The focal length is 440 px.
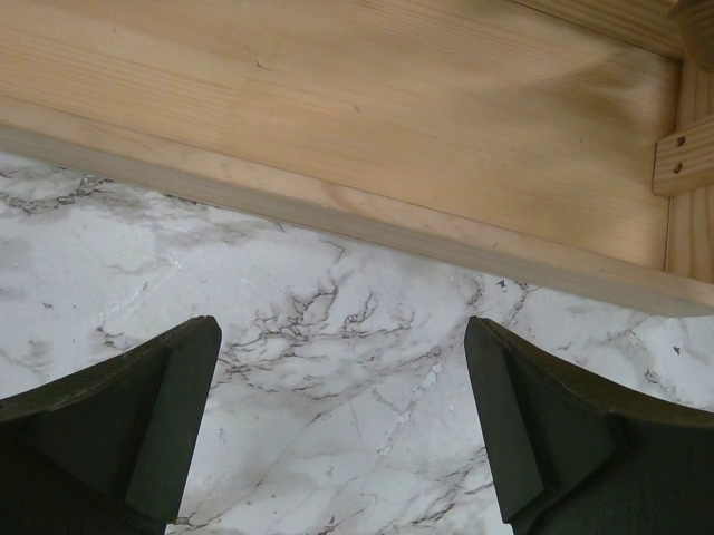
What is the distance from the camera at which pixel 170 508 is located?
114mm

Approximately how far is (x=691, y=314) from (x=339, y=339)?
25.5 cm

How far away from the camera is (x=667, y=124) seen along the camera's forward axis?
359 millimetres

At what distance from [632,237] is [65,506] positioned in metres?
0.378

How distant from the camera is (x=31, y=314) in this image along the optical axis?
0.256m

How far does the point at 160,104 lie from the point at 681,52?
0.412 meters

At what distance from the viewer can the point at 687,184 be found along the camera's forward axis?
324mm

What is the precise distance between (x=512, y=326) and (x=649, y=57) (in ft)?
0.864

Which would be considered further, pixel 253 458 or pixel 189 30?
pixel 189 30

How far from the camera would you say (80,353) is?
25.8cm

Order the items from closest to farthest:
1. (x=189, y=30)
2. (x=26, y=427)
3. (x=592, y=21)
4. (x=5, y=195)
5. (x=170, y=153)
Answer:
(x=26, y=427) < (x=170, y=153) < (x=5, y=195) < (x=189, y=30) < (x=592, y=21)

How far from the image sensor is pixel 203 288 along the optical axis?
0.909 feet

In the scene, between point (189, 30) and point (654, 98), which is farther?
point (654, 98)

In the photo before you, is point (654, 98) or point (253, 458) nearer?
point (253, 458)

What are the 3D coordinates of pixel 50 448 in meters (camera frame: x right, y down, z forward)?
(-0.050, 0.028, 0.069)

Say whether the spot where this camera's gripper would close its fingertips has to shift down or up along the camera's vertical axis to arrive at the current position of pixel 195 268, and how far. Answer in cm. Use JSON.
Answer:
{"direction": "up", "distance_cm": 2.2}

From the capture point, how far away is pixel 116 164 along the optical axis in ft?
0.800

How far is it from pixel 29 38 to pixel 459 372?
13.88 inches

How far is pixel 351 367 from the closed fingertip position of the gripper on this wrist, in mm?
144

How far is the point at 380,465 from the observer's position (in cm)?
28.1

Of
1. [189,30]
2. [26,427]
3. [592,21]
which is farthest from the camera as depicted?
[592,21]

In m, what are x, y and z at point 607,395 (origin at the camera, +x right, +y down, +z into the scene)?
(0.046, 0.023, 0.081)

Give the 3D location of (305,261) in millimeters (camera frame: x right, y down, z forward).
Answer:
(-37, -8, 292)

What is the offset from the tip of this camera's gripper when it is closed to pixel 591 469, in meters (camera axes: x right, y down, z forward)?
(0.045, 0.013, -0.078)

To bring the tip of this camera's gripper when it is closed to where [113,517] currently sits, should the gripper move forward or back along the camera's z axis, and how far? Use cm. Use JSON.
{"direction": "back", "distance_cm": 6.2}

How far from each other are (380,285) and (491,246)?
0.079 metres

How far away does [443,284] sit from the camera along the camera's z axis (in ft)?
1.009
